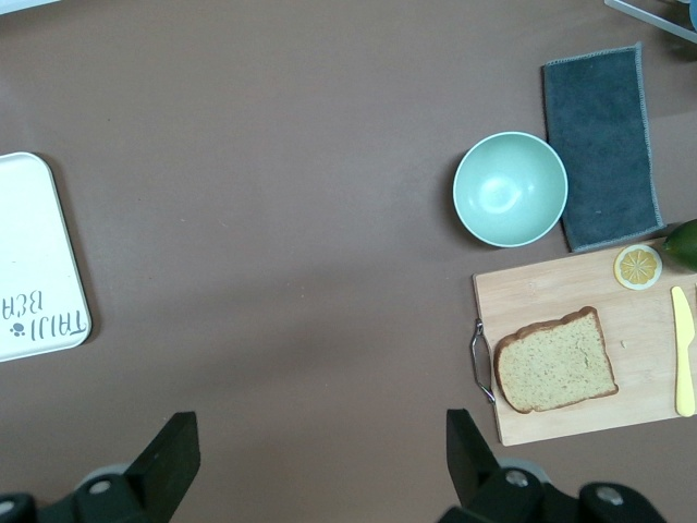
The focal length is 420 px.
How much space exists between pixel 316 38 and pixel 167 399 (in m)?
0.521

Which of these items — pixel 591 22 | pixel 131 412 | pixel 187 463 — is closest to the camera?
pixel 187 463

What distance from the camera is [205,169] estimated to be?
1.807 feet

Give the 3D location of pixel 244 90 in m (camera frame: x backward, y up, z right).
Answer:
(-0.540, 0.222, -0.137)

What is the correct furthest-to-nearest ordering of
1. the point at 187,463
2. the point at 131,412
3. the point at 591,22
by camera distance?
1. the point at 131,412
2. the point at 591,22
3. the point at 187,463

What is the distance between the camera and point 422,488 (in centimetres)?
58.1

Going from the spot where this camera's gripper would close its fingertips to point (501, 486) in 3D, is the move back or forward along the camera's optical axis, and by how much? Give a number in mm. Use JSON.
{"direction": "back", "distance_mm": 63}

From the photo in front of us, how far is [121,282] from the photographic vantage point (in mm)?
569

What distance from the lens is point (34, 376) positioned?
0.585 meters

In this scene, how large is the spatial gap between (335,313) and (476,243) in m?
0.206

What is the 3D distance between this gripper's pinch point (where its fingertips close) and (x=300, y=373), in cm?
42.2

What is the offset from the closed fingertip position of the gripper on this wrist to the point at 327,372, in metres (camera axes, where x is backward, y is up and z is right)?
(-0.407, -0.088, -0.021)

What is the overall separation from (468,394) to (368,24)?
50.0cm

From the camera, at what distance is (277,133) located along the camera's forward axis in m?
0.543

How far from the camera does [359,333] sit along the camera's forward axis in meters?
0.565

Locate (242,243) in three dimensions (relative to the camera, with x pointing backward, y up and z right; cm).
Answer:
(-55.8, 2.6, -14.4)

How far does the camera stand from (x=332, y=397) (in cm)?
57.4

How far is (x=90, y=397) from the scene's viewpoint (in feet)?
1.919

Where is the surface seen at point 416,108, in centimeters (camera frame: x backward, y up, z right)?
(-53.5, 19.7, 8.3)

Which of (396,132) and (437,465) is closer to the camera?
(396,132)

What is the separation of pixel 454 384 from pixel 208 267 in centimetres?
36.6

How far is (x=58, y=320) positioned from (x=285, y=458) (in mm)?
366

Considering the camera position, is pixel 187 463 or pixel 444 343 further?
pixel 444 343

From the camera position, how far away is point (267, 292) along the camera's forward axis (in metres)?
0.563

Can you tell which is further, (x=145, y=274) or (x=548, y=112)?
(x=145, y=274)

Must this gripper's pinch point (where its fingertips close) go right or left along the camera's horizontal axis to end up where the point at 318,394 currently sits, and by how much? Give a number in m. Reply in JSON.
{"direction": "left", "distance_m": 0.033}

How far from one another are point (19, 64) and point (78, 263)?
10.53 inches
